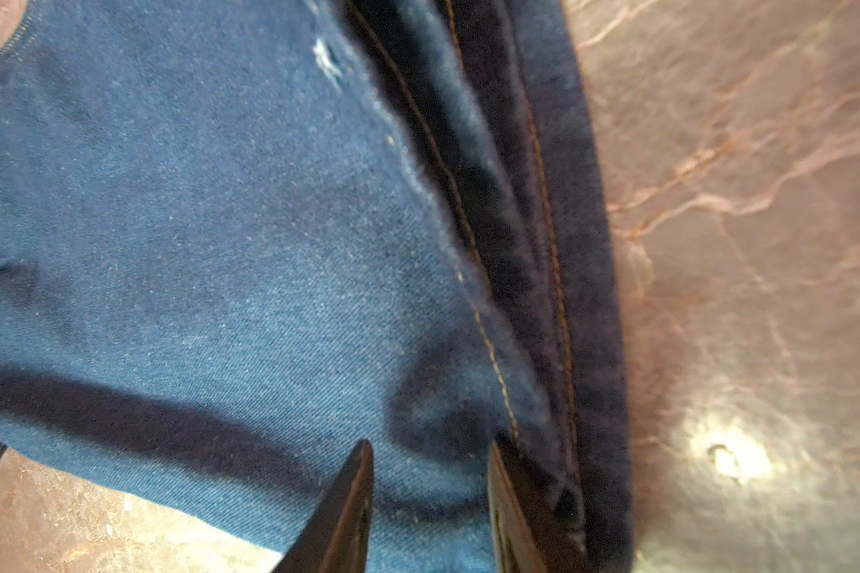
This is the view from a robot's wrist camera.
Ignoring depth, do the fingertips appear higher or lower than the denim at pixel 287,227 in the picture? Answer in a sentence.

The fingertips are lower in the picture.

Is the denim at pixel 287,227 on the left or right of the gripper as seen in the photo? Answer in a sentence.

The lateral correction needed for the denim at pixel 287,227 is to the left.

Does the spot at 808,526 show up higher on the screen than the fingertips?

No.

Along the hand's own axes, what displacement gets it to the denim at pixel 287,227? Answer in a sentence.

The hand-frame displacement from the fingertips to the denim at pixel 287,227 is 1.6 in left, 2.1 in up and 1.3 in forward.

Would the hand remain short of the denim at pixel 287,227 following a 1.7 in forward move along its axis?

no

